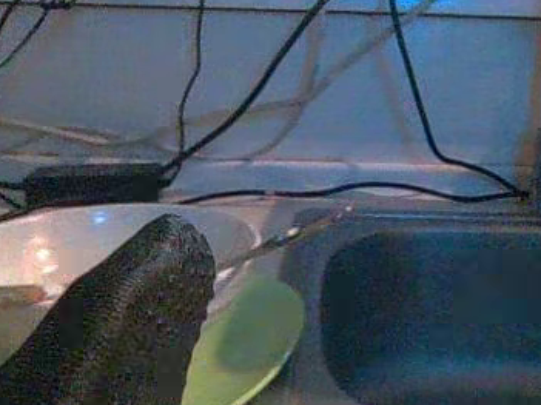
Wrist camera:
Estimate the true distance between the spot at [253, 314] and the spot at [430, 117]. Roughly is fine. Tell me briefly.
Straight line: 350 mm.
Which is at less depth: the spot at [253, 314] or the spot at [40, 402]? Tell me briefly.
Looks like the spot at [40, 402].
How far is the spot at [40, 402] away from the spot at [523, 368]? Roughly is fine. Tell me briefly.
Roughly 627 mm in a straight line.
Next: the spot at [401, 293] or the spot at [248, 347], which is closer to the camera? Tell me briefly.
The nearer one is the spot at [248, 347].
